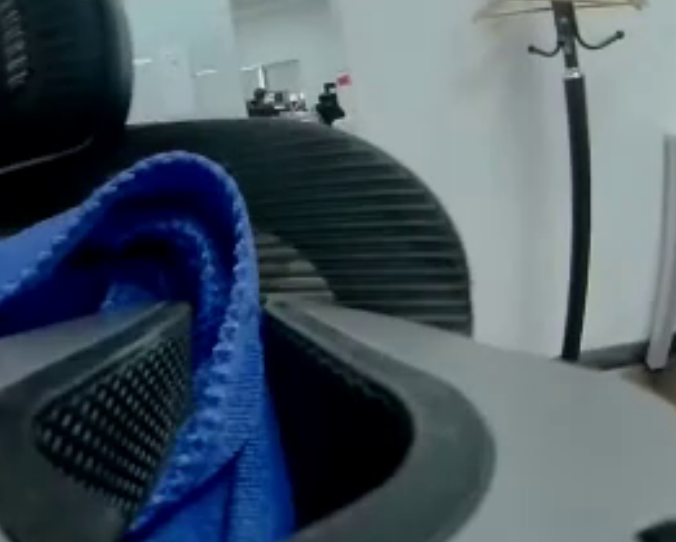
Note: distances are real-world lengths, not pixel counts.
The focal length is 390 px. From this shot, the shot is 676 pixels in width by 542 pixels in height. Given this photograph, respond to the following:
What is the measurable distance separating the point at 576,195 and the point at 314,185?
989 millimetres

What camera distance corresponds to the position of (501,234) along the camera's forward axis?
3.971 feet

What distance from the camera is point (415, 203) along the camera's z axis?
0.405ft

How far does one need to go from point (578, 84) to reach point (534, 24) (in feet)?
0.89

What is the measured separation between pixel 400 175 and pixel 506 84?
1108mm

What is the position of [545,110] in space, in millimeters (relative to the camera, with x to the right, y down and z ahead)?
(600, -396, 1032)

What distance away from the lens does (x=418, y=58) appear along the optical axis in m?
1.02

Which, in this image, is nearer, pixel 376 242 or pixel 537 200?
pixel 376 242

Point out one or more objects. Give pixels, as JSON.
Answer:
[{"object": "blue cloth", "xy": [226, 359]}]

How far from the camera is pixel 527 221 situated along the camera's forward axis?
1180mm

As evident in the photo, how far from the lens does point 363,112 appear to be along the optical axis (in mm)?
1122

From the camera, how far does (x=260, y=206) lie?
0.427ft

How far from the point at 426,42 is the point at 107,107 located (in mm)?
1130

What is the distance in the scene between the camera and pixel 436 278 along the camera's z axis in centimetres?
12.8

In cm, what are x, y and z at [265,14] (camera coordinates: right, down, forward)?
(-53.2, -212.3, 278.4)

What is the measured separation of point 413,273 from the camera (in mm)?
129

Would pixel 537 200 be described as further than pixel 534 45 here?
Yes
